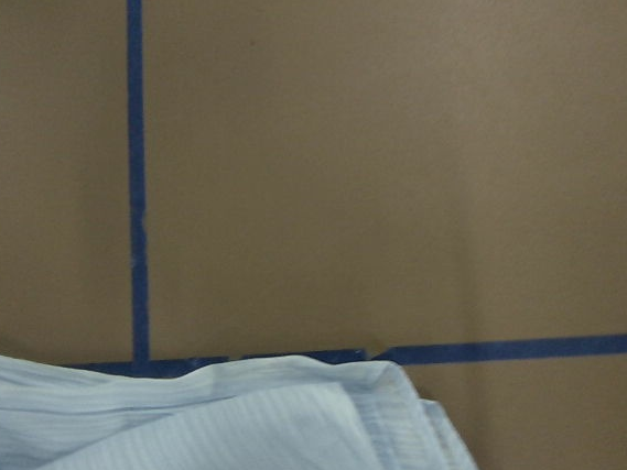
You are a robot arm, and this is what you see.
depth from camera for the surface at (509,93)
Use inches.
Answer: The camera is 10.9 in from the surface at (509,93).
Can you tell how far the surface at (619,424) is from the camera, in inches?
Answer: Close to 9.7 in.
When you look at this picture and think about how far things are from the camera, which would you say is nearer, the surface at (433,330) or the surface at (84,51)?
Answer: It's the surface at (433,330).
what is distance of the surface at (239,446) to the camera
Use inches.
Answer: The camera is 10.0 in from the surface at (239,446).
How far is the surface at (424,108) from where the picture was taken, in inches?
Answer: Estimated at 11.1 in.
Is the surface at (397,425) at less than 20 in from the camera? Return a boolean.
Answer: True
